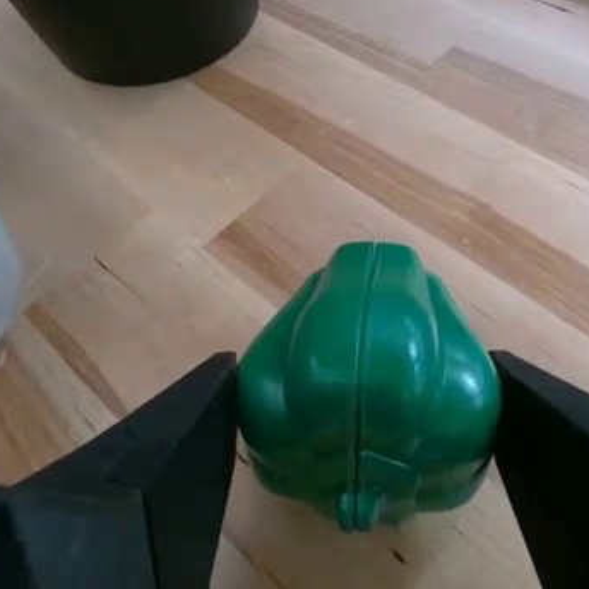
Quick check: the green toy pepper near x=367, y=368 wider than 1 inch?

Yes

Depth reading at the green toy pepper near x=367, y=368? [inches]

Roughly 3 inches

